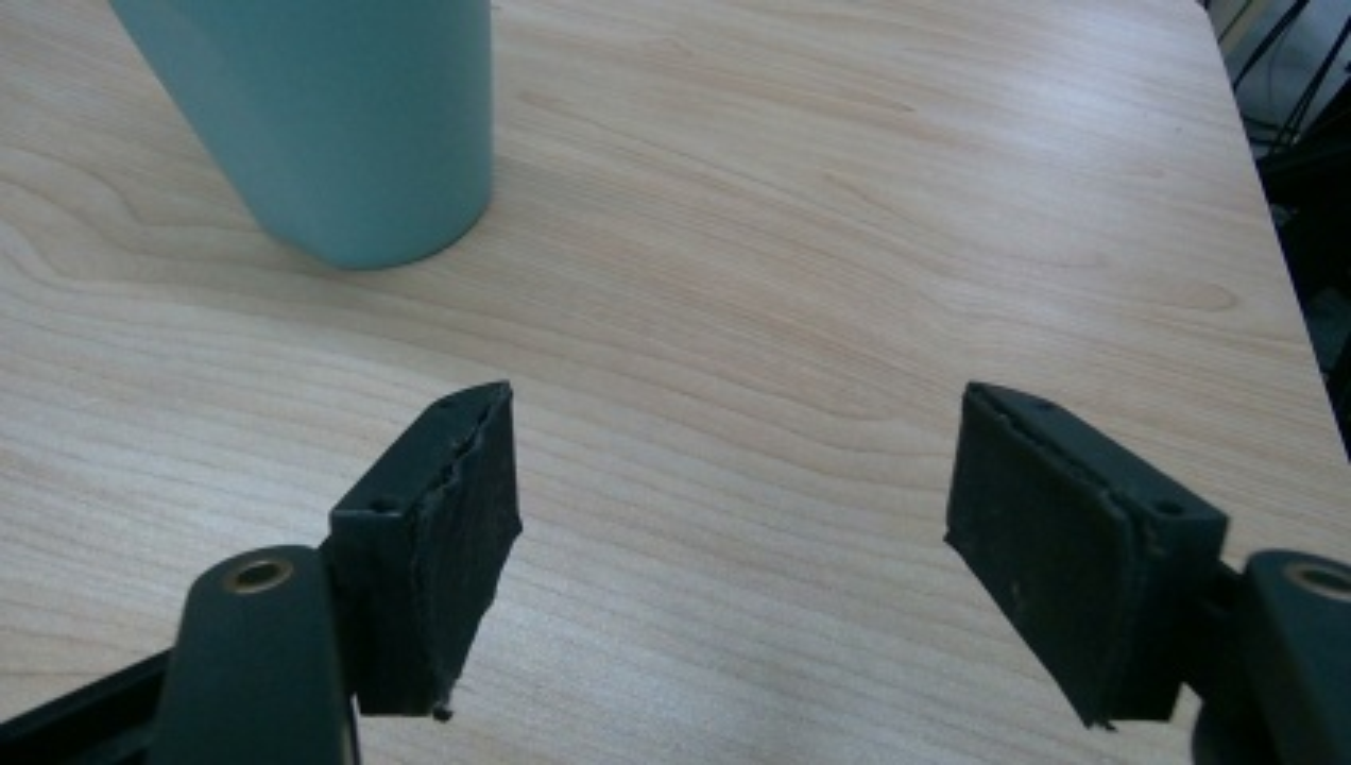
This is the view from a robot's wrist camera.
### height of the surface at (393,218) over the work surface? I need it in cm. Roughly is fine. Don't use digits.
Two centimetres

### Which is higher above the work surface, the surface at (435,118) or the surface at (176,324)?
The surface at (435,118)

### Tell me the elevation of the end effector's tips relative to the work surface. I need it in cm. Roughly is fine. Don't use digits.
Five centimetres

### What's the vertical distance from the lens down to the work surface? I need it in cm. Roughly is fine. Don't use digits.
Fifteen centimetres

